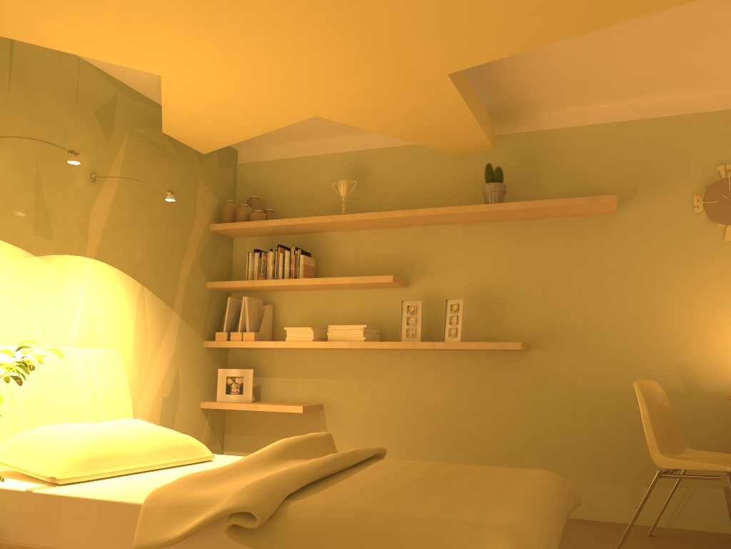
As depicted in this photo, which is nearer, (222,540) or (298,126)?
(222,540)

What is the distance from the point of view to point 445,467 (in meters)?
2.59

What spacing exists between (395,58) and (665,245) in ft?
6.39

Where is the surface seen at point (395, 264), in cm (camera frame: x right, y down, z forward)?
(20, -6, 416)

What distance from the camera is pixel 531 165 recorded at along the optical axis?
3932 mm

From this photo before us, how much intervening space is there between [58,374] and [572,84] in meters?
3.06

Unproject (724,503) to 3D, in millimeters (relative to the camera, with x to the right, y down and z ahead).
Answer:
(1883, 1201, 3323)

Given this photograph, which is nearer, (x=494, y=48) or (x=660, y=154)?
(x=494, y=48)

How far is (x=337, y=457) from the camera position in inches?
93.6

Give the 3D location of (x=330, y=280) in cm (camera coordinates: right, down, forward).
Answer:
(-22, 4, 398)

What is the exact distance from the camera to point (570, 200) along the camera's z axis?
3.52 m

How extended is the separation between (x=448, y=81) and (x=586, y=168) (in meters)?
1.29

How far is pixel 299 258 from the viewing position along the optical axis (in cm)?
416

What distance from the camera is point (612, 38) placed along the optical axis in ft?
9.95

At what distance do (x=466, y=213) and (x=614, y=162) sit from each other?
3.06 ft

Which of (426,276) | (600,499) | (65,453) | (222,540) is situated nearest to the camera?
(222,540)

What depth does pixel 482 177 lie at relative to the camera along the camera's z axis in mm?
4030

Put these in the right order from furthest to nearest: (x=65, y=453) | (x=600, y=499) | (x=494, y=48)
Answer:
(x=600, y=499), (x=494, y=48), (x=65, y=453)

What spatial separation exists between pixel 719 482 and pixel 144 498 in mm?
2907

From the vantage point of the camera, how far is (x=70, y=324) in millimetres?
3192

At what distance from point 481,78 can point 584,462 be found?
7.30 feet

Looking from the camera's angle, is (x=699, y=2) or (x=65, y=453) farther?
(x=699, y=2)

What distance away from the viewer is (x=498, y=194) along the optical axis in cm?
375
